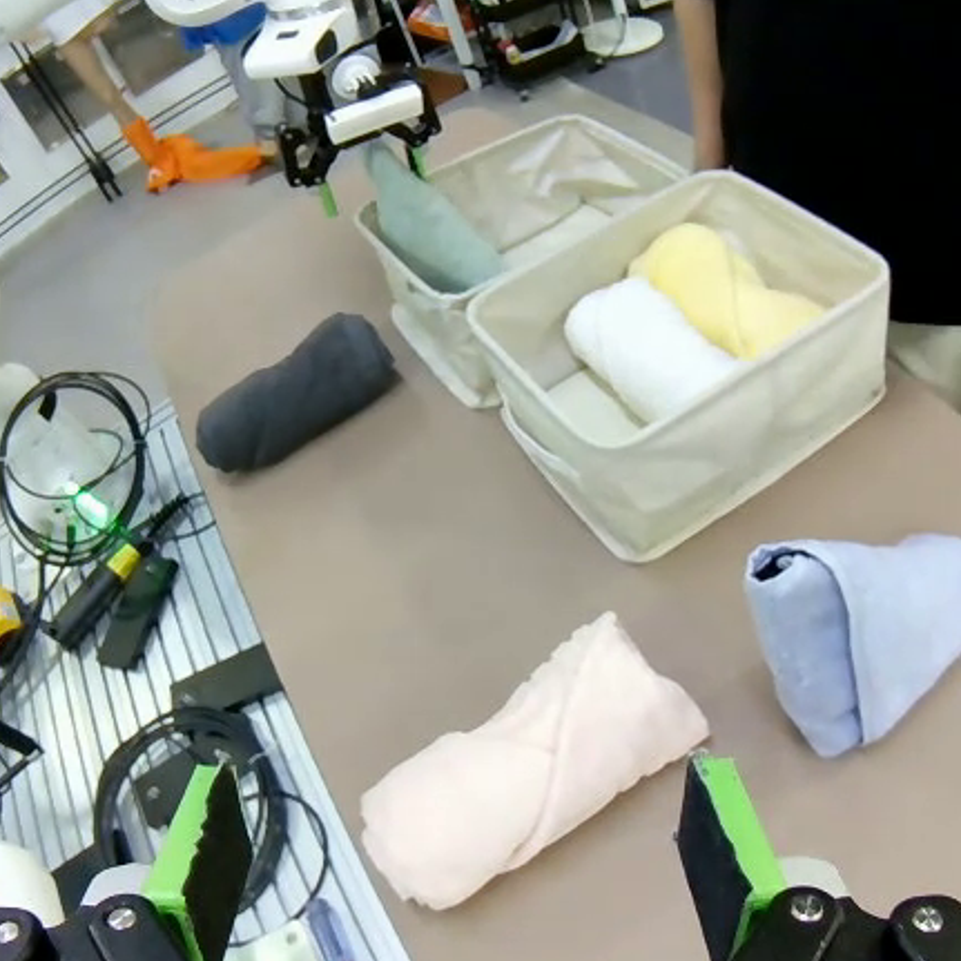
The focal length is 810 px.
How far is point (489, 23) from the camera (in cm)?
269.5
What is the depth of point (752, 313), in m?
0.59
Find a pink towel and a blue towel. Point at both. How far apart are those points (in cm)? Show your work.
Pink towel: pixel (487, 794), depth ~ 46.6 cm
Blue towel: pixel (864, 627), depth ~ 39.3 cm
Offset in the image plane ~ 22.5 cm
Depth offset = 46.6 - 39.3 = 7.3 cm
Total distance = sqrt(offset in the image plane**2 + depth offset**2) = sqrt(22.5**2 + 7.3**2) = 23.7 cm
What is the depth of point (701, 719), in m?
0.50
